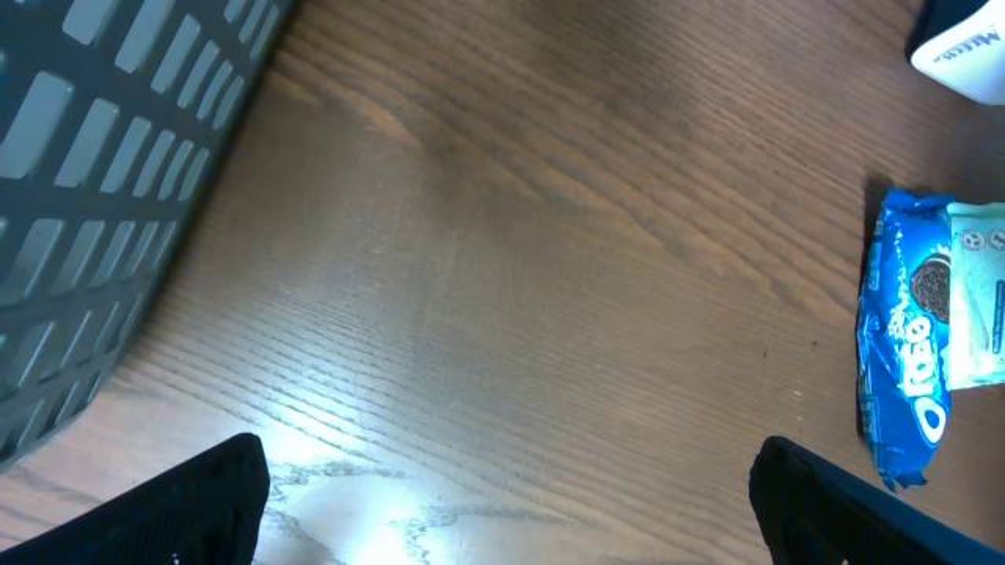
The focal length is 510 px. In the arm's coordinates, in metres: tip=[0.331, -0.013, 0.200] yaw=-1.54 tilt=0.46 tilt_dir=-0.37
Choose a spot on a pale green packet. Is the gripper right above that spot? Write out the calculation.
Pale green packet: at (979, 220)
Where the gripper would land: (436, 330)
Error right in the image ≈ 0.363 m
Error up in the image ≈ 0.074 m
Image right, in the arm's axes = (cos(yaw), sin(yaw)) = (cos(-1.54), sin(-1.54)) = (0.031, -1.000)
Image up, in the arm's axes = (-sin(yaw), cos(yaw)) = (1.000, 0.031)
Move = error right × image right + error up × image up = 0.363 × (0.031, -1.000) + 0.074 × (1.000, 0.031) = (0.085, -0.361) m
New position = tip + move = (0.331, -0.013) + (0.085, -0.361) = (0.416, -0.374) m
Distance to move = √(0.085² + (-0.361)²) = 0.371 m
Lined up (within 0.02 m)? 0.371 ≥ 0.02, so no
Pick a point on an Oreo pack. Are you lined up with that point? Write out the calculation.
Oreo pack: at (905, 405)
Where the gripper would land: (436, 330)
Error right in the image ≈ 0.314 m
Error up in the image ≈ -0.053 m
Image right, in the arm's axes = (cos(yaw), sin(yaw)) = (cos(-1.54), sin(-1.54)) = (0.031, -1.000)
Image up, in the arm's axes = (-sin(yaw), cos(yaw)) = (1.000, 0.031)
Move = error right × image right + error up × image up = 0.314 × (0.031, -1.000) + (-0.053) × (1.000, 0.031) = (-0.043, -0.316) m
New position = tip + move = (0.331, -0.013) + (-0.043, -0.316) = (0.288, -0.329) m
Distance to move = √((-0.043)² + (-0.316)²) = 0.319 m
Lined up (within 0.02 m)? 0.319 ≥ 0.02, so no
